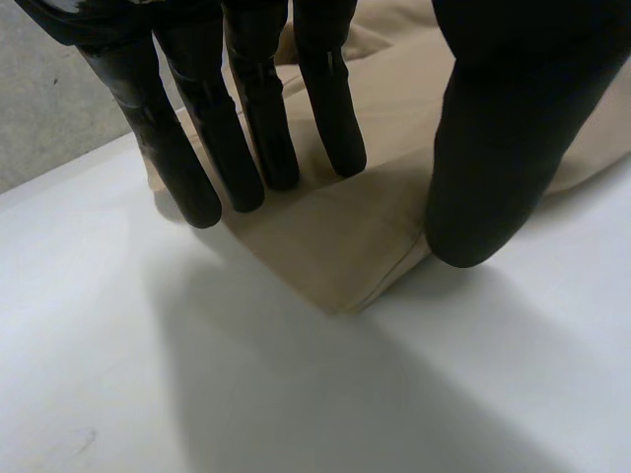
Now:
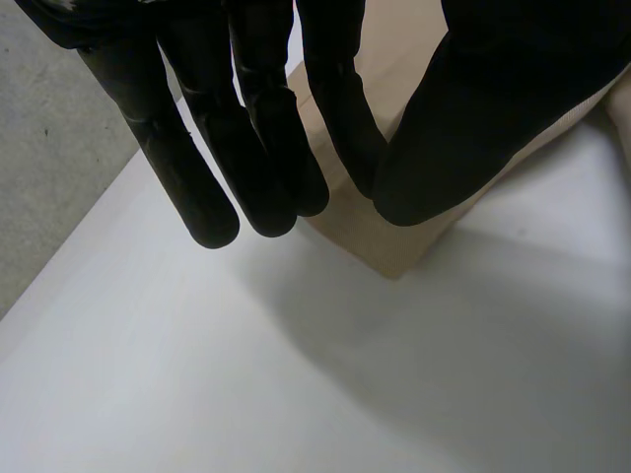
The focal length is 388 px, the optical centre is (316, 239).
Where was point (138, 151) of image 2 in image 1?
[131, 132]
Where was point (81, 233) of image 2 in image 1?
[42, 178]
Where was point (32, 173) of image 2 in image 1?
[23, 110]
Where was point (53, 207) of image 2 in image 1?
[29, 148]
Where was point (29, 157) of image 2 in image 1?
[28, 95]
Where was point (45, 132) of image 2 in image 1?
[54, 81]
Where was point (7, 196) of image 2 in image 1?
out of view
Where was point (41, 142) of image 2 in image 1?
[47, 87]
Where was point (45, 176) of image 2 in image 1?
[35, 118]
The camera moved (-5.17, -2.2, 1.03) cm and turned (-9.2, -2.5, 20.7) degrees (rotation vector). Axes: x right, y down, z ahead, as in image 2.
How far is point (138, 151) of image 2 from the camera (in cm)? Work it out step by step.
Same point in image 1: (131, 132)
Lens distortion: small
Corrected for the turn = (131, 132) rotated by (9.2, 2.5, -20.7) degrees = (106, 139)
Parallax in x = 106 - 138 = -32 px
Pixels from centre = 106 - 316 = -210 px
Depth = (focal length × move right - pixels from centre × move ahead) / parallax = (388 × (-5.17) - (-210) × 1.03) / (-32) = (-2005.96 - (-216.3)) / (-32) = -1789.66 / (-32) = 55.9 cm
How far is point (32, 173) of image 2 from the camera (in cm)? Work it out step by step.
Same point in image 1: (23, 110)
Lens distortion: small
Corrected for the turn = (23, 110) rotated by (9.2, 2.5, -20.7) degrees = (-1, 158)
Parallax in x = -1 - 32 = -33 px
Pixels from centre = -1 - 316 = -317 px
Depth = (focal length × move right - pixels from centre × move ahead) / parallax = (388 × (-5.17) - (-317) × 1.03) / (-33) = (-2005.96 - (-326.51)) / (-33) = -1679.45 / (-33) = 50.9 cm
